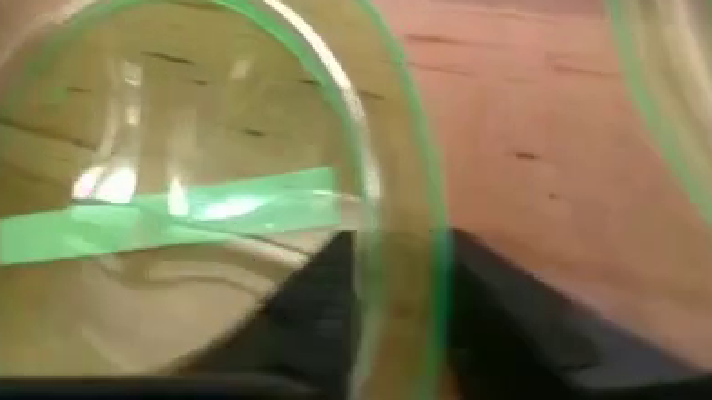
What's the distance from my viewpoint to the surface at (394, 263) in millimeters? Answer: about 102 mm
Between the surface at (321, 384) and the surface at (461, 187), which is at greater depth? Answer: the surface at (461, 187)
Range to the surface at (229, 192) in millimeters? Answer: about 113 mm
Work out how far the surface at (658, 328) is from the camera's viewpoint. In millimeters, please. Answer: about 88 mm
Of the surface at (330, 283) and the surface at (51, 294), which sits deeper in the scene? Answer: the surface at (51, 294)
Roughly how far is the surface at (51, 294) from the surface at (321, 384) in the actual scene in millimeters? Answer: about 92 mm
